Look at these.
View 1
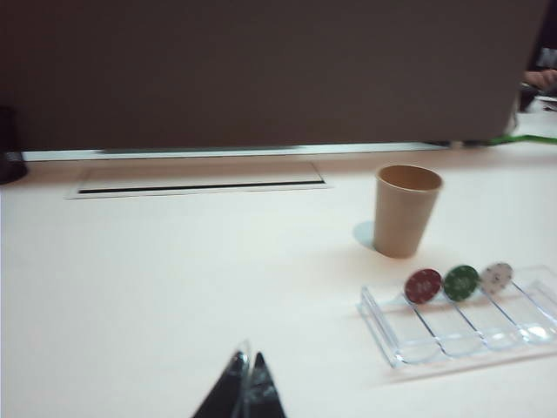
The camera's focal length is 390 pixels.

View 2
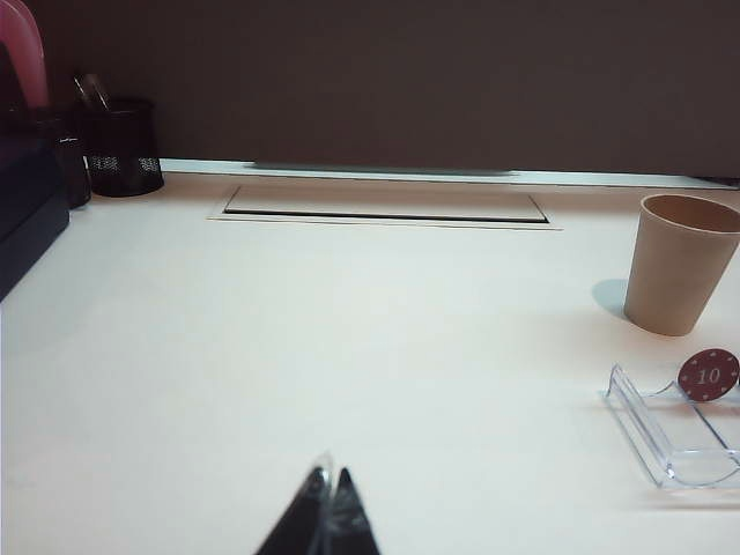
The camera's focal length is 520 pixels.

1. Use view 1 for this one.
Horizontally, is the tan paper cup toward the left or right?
right
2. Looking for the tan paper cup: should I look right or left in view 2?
right
